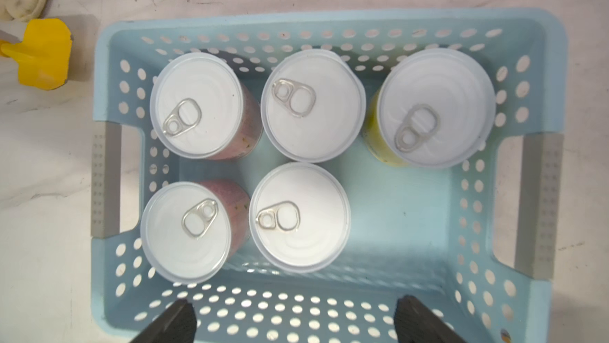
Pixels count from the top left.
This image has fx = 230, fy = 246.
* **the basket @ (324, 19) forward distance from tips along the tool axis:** 4 inches
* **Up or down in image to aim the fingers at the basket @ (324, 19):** up
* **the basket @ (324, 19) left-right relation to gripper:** right
